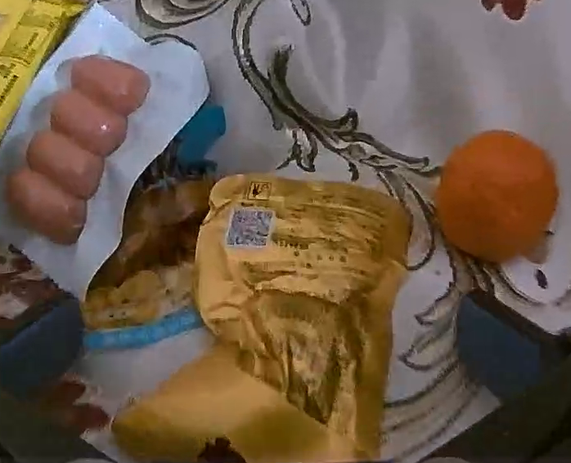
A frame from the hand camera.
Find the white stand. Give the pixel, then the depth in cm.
I can't tell, because I don't see any white stand.
